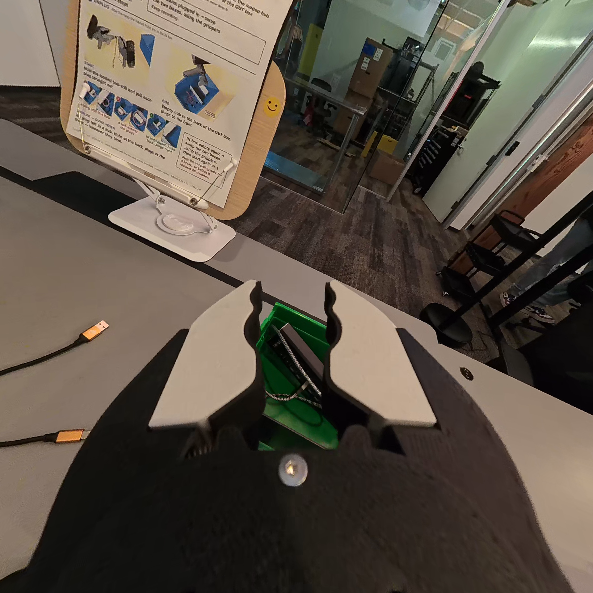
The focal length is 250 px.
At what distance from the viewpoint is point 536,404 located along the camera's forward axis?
1.977 ft

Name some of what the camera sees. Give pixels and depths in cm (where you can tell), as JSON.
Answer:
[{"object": "grey table", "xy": [96, 272], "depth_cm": 41.6}, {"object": "braided cable", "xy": [288, 396]}, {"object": "dark hub", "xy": [303, 349], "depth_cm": 34.7}, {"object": "green box", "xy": [288, 420]}, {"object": "white stand", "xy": [173, 228], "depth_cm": 54.0}]

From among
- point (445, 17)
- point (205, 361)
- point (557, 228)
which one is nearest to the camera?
point (205, 361)

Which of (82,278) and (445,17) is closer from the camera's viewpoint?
(82,278)

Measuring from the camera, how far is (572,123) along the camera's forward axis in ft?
9.95

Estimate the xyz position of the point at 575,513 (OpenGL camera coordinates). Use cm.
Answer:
(49.0, -38.1, -43.7)

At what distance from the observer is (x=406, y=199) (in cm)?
416.8

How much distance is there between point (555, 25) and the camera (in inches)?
112.90

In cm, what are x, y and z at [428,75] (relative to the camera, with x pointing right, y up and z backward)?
(169.3, 283.7, -319.0)

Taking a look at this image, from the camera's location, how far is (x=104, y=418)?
0.06m

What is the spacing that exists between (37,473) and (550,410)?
94.8 cm

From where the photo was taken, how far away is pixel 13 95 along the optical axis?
2222mm

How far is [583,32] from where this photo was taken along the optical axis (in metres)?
2.51

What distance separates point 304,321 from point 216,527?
12.68 inches

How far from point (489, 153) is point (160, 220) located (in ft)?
13.93

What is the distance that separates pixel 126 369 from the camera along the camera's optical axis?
0.33 m

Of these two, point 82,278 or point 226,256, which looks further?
point 226,256

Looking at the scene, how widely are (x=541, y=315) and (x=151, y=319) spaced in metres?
3.04
